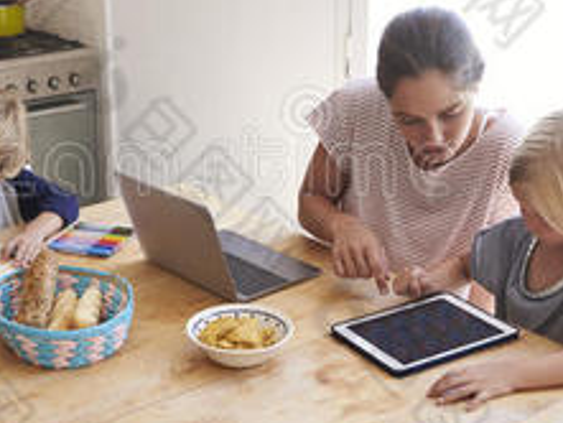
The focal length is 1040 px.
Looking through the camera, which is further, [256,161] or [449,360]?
[256,161]

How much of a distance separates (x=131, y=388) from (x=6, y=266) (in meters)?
0.51

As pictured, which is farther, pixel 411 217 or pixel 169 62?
pixel 169 62

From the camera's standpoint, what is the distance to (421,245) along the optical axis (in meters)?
2.07

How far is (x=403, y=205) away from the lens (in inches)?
81.8

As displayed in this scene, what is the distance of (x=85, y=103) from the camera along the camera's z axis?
3.51 m

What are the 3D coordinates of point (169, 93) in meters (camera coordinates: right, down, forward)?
(-0.37, -0.38, 3.33)

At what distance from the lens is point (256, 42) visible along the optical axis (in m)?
2.96

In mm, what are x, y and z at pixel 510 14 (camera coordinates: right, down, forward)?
(525, -457, 2424)

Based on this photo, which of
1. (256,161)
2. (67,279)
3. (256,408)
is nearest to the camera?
(256,408)

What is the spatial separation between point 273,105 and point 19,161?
1.07 metres

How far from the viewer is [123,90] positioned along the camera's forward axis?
3545 mm

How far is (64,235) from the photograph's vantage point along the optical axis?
2066 millimetres

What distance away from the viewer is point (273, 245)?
80.9 inches

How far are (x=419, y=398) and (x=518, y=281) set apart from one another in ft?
1.32

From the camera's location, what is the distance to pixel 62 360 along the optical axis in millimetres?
1526

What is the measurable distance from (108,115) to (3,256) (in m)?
1.72

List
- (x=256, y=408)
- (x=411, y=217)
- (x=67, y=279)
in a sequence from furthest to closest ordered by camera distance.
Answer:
(x=411, y=217), (x=67, y=279), (x=256, y=408)

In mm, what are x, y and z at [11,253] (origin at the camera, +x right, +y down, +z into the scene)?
(-507, 79, 1917)

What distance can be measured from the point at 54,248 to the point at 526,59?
3.83 ft

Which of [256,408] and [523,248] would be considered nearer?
[256,408]

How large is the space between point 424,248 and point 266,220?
0.33 metres

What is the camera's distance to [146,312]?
173 centimetres
